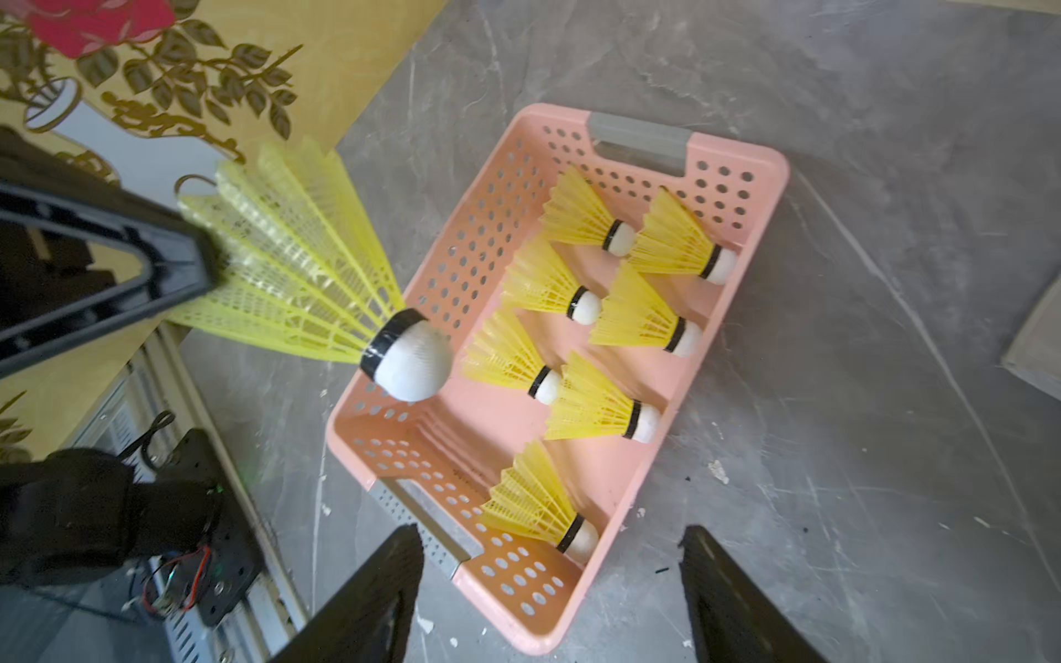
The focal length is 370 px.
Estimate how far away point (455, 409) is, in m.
0.340
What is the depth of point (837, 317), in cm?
26.1
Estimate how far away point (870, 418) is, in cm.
23.7
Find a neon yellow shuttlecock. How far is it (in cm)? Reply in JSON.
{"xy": [333, 288], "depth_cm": 9.6}
